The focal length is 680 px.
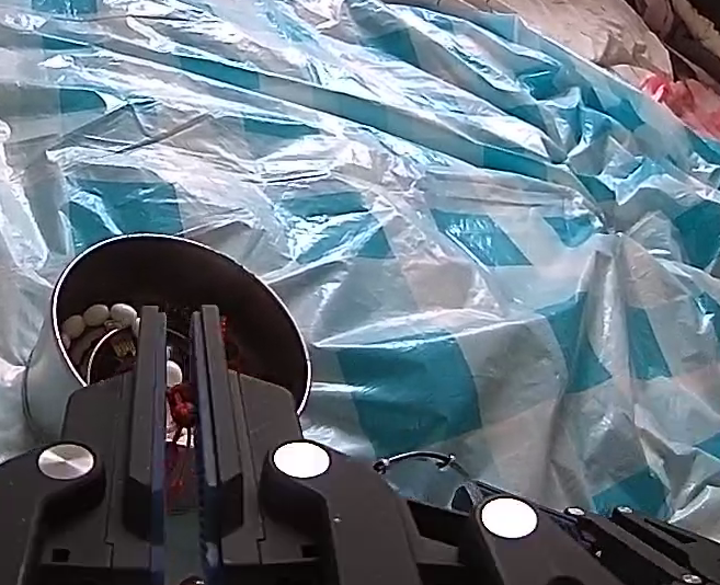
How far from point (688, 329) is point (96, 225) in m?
0.41

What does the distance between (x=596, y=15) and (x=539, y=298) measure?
902mm

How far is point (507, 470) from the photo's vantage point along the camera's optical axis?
28.5 centimetres

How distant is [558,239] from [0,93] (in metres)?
0.38

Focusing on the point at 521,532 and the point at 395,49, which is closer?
the point at 521,532

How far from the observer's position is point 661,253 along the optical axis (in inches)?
22.20

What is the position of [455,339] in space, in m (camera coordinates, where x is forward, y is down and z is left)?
(0.316, 0.022, -0.045)

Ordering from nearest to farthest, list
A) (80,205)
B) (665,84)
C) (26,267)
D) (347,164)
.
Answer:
1. (26,267)
2. (80,205)
3. (347,164)
4. (665,84)

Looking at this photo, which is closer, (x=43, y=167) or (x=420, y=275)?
(x=43, y=167)

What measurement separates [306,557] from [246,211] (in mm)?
283

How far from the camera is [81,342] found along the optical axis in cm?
23.3

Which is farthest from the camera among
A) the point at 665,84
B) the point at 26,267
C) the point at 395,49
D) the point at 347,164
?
the point at 665,84

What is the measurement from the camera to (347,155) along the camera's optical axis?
1.381ft

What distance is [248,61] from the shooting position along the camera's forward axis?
51.1 cm

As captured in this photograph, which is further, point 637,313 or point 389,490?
point 637,313

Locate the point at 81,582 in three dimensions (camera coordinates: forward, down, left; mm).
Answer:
(68, 35, 29)

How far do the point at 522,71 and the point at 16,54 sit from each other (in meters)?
0.57

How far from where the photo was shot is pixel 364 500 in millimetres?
80

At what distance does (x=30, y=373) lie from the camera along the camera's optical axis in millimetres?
225

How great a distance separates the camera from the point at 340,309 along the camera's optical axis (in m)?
0.32

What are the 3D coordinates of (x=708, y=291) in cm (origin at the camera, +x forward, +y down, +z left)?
(49.3, 1.3, -28.3)

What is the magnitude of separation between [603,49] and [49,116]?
912 millimetres

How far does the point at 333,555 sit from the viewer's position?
70mm
